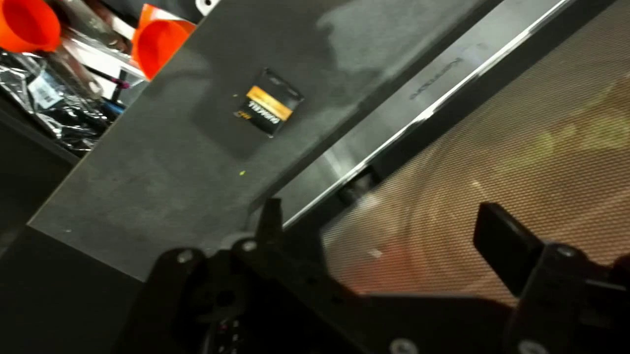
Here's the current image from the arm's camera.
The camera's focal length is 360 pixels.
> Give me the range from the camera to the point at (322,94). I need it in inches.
About 13.6 in.
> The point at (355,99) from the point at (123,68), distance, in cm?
They're about 29.1 cm apart.
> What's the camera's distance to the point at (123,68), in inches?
17.2 in from the camera.
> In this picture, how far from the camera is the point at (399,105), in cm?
It's roughly 30.2 cm from the lens.
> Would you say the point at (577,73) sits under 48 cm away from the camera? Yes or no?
Yes.
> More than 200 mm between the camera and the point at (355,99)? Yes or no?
Yes.
